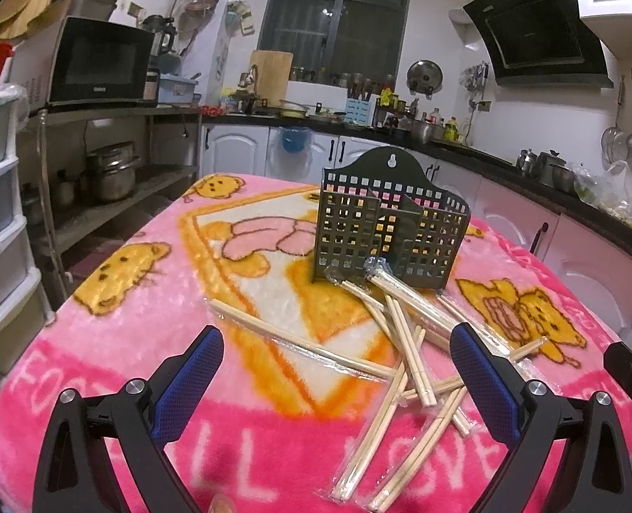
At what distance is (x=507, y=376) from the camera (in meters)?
0.07

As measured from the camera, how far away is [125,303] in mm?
236

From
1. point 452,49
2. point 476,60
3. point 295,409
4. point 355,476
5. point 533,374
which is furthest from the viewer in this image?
point 452,49

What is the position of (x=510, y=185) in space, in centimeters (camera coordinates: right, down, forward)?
(56.9, -21.0, 65.1)

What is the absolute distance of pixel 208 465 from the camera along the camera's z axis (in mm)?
124

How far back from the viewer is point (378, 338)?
0.25 metres

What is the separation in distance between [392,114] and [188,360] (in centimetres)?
217.0

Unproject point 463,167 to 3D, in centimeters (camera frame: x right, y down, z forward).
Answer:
(56.9, -34.7, 93.0)

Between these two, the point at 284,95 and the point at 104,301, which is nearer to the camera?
the point at 104,301

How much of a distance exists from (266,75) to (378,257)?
2038 millimetres

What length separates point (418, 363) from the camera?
0.635 ft

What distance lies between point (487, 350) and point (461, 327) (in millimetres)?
19

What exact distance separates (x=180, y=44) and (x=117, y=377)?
6.870 ft

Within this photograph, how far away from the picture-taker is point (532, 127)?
1.05m

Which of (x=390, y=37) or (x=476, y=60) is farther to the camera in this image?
(x=390, y=37)

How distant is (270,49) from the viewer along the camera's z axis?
1.80 m

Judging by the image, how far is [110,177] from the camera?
78.2cm

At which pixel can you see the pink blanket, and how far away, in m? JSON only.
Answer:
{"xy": [108, 359], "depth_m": 0.171}
